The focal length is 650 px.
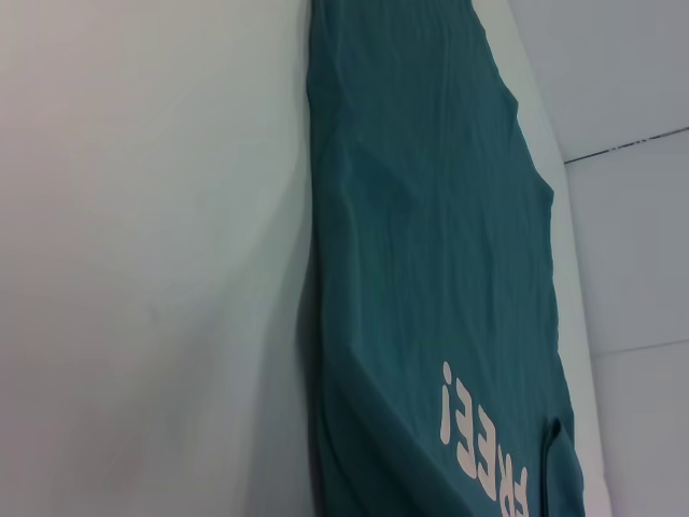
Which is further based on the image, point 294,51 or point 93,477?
point 294,51

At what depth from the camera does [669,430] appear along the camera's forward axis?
881 mm

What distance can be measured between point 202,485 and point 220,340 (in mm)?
42

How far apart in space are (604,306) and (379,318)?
809 millimetres

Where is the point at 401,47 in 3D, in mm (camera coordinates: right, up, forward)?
(42, 140, 430)

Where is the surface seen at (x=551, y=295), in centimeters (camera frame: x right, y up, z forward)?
(23.6, -3.6, 72.6)

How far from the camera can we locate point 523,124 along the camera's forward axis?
0.83m

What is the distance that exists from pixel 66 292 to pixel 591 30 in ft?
3.21

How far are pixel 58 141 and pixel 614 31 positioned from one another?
0.98 metres

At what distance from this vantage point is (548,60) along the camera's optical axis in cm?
100.4

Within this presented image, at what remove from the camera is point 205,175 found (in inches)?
8.30

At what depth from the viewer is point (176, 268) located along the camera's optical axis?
0.19 m

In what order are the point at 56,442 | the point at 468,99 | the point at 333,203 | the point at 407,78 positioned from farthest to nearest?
the point at 468,99 > the point at 407,78 > the point at 333,203 > the point at 56,442

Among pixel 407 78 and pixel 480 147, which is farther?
pixel 480 147

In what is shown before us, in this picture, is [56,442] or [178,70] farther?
[178,70]

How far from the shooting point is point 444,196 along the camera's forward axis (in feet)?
1.46

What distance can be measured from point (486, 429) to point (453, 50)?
0.32 metres

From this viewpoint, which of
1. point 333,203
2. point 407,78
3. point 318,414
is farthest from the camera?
point 407,78

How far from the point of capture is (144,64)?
196 mm

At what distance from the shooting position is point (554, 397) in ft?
2.07

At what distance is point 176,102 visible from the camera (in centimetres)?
20.6

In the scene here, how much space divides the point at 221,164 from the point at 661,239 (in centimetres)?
96.3

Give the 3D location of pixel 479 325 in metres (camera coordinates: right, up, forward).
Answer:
(0.098, -0.043, 0.454)
